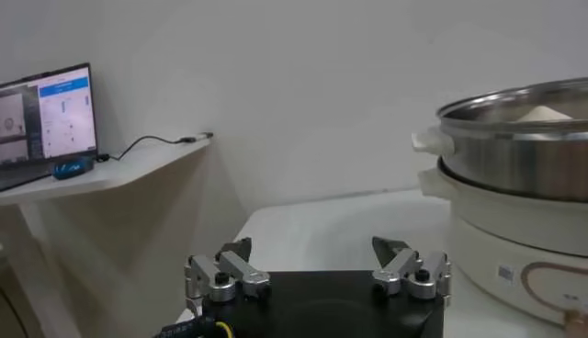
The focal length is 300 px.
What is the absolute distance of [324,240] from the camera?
0.586m

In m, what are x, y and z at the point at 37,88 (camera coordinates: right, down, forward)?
(-0.671, -0.215, 0.771)

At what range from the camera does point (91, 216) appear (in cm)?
89.7

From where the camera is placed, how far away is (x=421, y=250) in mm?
494

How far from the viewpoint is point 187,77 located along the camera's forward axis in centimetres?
73.0

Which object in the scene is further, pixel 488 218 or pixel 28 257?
pixel 28 257

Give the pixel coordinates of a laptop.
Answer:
[45,115]

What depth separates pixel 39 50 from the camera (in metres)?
0.762

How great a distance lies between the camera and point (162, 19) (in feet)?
2.289

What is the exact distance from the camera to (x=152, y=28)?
707mm

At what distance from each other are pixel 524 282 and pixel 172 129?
29.97 inches

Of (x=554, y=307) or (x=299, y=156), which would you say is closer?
(x=554, y=307)

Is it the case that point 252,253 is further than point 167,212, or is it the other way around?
point 167,212

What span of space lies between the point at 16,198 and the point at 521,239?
2.317ft

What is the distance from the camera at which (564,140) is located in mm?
247

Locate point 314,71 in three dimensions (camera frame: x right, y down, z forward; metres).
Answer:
(0.040, -0.228, 0.684)

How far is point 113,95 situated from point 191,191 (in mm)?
316

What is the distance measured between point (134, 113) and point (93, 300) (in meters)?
0.681
